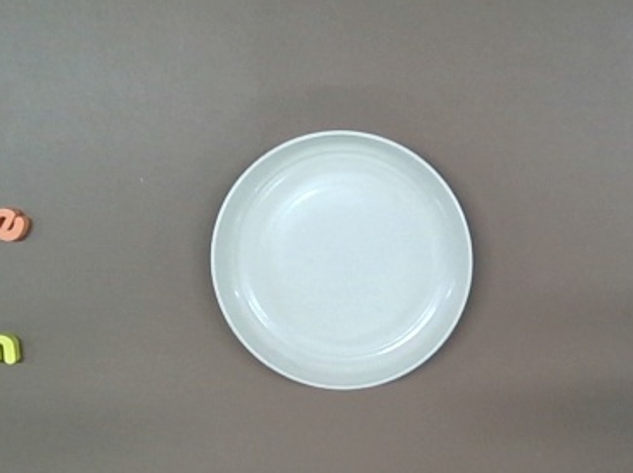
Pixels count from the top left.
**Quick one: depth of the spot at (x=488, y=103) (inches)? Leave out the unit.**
19.9

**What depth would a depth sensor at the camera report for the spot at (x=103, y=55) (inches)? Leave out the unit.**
21.1

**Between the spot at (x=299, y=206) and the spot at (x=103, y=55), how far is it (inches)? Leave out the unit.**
7.2

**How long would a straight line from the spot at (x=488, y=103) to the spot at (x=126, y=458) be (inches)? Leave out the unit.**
16.4

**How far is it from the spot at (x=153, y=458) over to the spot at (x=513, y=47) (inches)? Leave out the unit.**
17.4

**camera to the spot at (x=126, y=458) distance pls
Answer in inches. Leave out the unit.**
22.4

